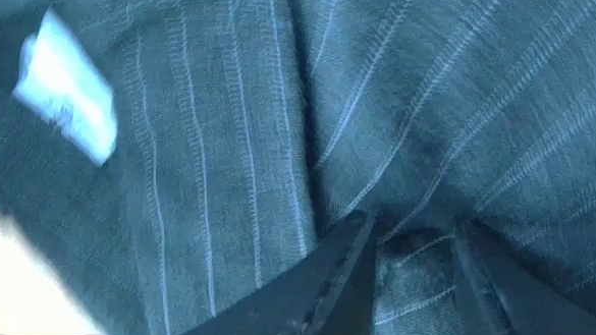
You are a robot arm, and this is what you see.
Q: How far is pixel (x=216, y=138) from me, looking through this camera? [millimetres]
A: It's roughly 163 millimetres from the lens.
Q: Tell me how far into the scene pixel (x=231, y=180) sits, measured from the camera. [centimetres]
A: About 16.3 centimetres.
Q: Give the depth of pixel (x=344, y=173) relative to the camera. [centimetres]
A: Roughly 14.5 centimetres from the viewpoint.
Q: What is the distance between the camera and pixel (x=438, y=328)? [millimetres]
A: I'd say 138 millimetres.
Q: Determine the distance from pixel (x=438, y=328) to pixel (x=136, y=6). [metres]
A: About 0.106 metres, straight-line.
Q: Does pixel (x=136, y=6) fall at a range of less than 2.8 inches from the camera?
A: nope
